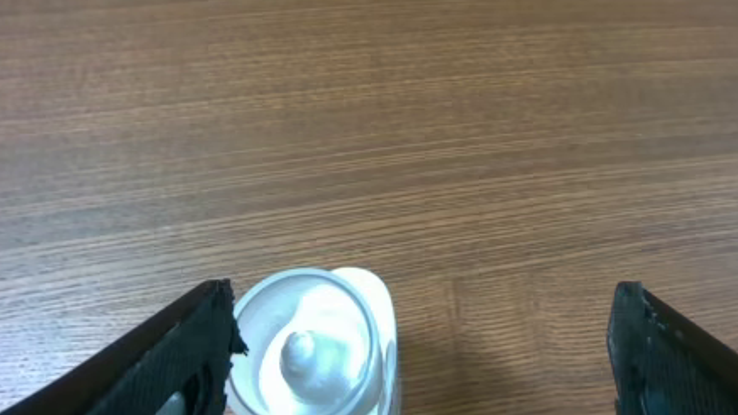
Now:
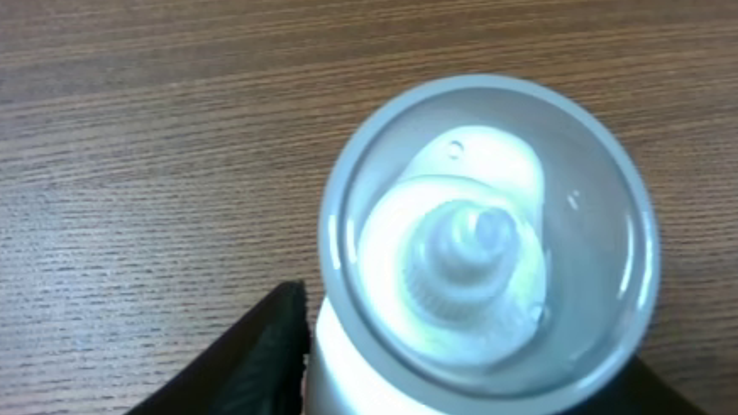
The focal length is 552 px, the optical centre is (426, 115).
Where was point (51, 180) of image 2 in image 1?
[64, 309]
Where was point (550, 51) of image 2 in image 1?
[469, 194]
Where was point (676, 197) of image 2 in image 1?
[567, 314]
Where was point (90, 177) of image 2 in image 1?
[95, 305]
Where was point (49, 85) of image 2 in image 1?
[68, 229]
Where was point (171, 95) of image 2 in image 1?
[165, 236]
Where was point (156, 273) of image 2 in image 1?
hidden
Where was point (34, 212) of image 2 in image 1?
[48, 336]
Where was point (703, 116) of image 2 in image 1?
[591, 245]
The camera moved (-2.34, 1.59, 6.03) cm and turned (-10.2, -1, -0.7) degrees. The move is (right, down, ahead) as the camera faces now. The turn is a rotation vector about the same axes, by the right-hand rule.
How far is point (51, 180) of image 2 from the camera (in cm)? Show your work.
In image 1: (64, 309)
Lens distortion: small
Without the rotation = (64, 309) rotated by (10.2, 1, 0.7) degrees = (91, 199)
Shift in x = 91 - 51 = 40 px
Pixels from centre = 91 - 426 = -335 px
Depth = (focal length · move right - pixels from centre · move ahead) / shift = (552 · (-2.34) - (-335) · 6.03) / 40 = (-1291.68 - (-2020.05)) / 40 = 728.37 / 40 = 18.2 cm
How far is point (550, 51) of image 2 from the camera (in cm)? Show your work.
In image 1: (469, 194)
Lens distortion: small
Without the rotation = (469, 194) rotated by (10.2, 1, 0.7) degrees = (478, 96)
Shift in x = 478 - 550 = -72 px
Pixels from centre = 478 - 426 = 52 px
Depth = (focal length · move right - pixels from centre · move ahead) / shift = (552 · (-2.34) - 52 · 6.03) / (-72) = (-1291.68 - 313.56) / (-72) = -1605.24 / (-72) = 22.3 cm
